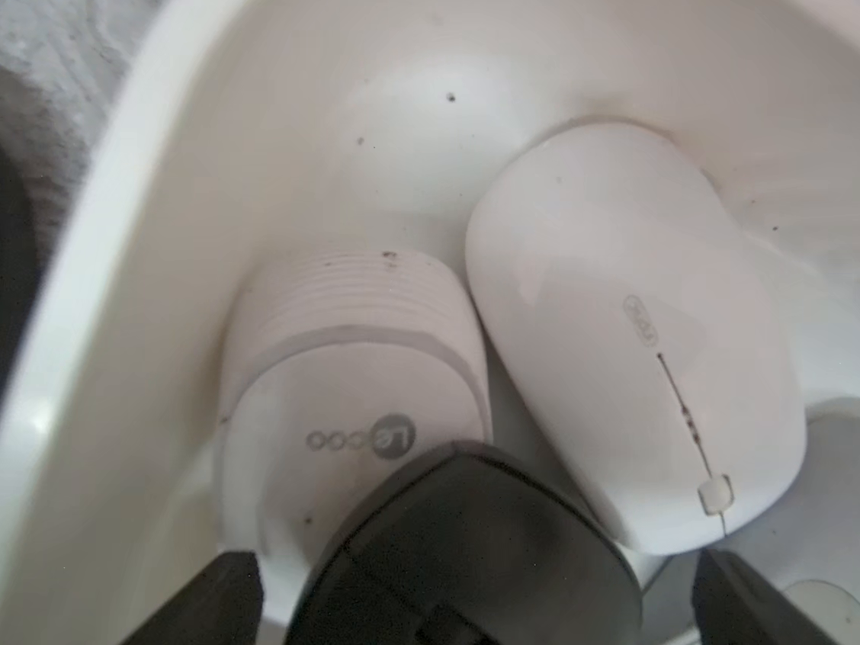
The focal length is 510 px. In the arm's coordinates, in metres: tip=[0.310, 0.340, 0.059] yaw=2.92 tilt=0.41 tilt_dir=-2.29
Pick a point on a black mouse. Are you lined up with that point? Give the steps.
Black mouse: at (461, 588)
Where the gripper would land: (484, 577)
Offset right in the image: about -0.005 m
Offset up in the image: about 0.003 m
Image right, in the arm's axes = (cos(yaw), sin(yaw)) = (cos(2.92), sin(2.92)) = (-0.976, 0.220)
Image up, in the arm's axes = (-sin(yaw), cos(yaw)) = (-0.220, -0.976)
Move = offset right * image right + offset up * image up = -0.005 * (-0.976, 0.220) + 0.003 * (-0.220, -0.976) = (0.004, -0.004) m
Goal = tip + move = (0.310, 0.340) + (0.004, -0.004) = (0.314, 0.336) m
Length of the move = sqrt(0.004^2 + (-0.004)^2) = 0.006 m
Lined up (within 0.02 m)? 0.006 < 0.02, so yes
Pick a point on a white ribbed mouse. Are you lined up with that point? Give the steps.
White ribbed mouse: at (349, 373)
Where the gripper would land: (484, 577)
Offset right in the image: about -0.024 m
Offset up in the image: about 0.035 m
Image right, in the arm's axes = (cos(yaw), sin(yaw)) = (cos(2.92), sin(2.92)) = (-0.976, 0.220)
Image up, in the arm's axes = (-sin(yaw), cos(yaw)) = (-0.220, -0.976)
Move = offset right * image right + offset up * image up = -0.024 * (-0.976, 0.220) + 0.035 * (-0.220, -0.976) = (0.016, -0.039) m
Goal = tip + move = (0.310, 0.340) + (0.016, -0.039) = (0.326, 0.301) m
Length of the move = sqrt(0.016^2 + (-0.039)^2) = 0.042 m
Lined up (within 0.02 m)? 0.042 >= 0.02, so no
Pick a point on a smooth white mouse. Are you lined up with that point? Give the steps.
Smooth white mouse: at (634, 325)
Where the gripper would land: (484, 577)
Offset right in the image: about 0.037 m
Offset up in the image: about 0.040 m
Image right, in the arm's axes = (cos(yaw), sin(yaw)) = (cos(2.92), sin(2.92)) = (-0.976, 0.220)
Image up, in the arm's axes = (-sin(yaw), cos(yaw)) = (-0.220, -0.976)
Move = offset right * image right + offset up * image up = 0.037 * (-0.976, 0.220) + 0.040 * (-0.220, -0.976) = (-0.045, -0.031) m
Goal = tip + move = (0.310, 0.340) + (-0.045, -0.031) = (0.265, 0.309) m
Length of the move = sqrt((-0.045)^2 + (-0.031)^2) = 0.055 m
Lined up (within 0.02 m)? 0.055 >= 0.02, so no
